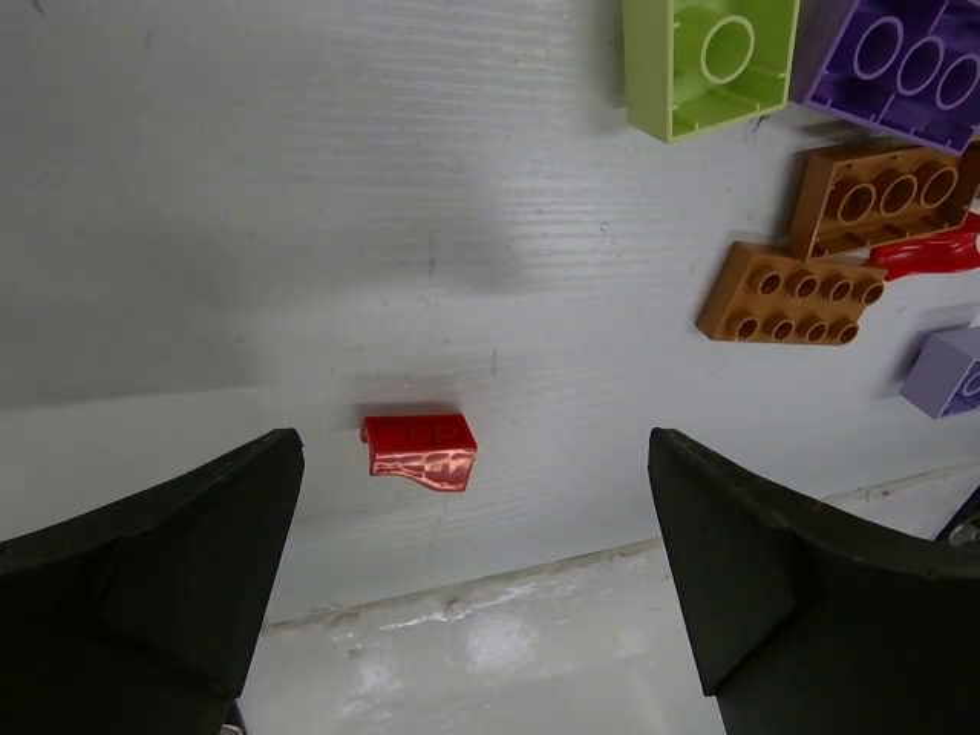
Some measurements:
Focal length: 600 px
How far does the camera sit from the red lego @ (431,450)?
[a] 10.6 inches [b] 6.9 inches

b

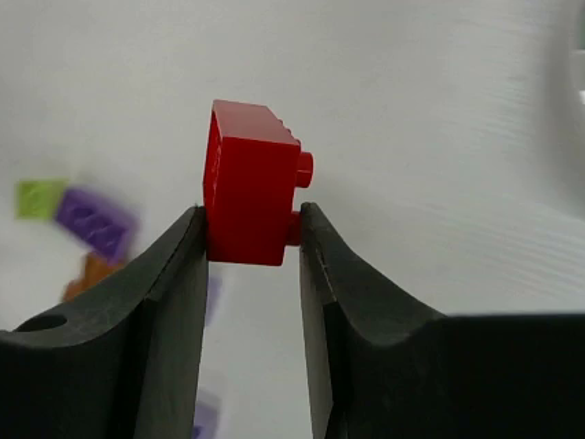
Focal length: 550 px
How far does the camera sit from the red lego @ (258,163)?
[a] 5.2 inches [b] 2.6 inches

a

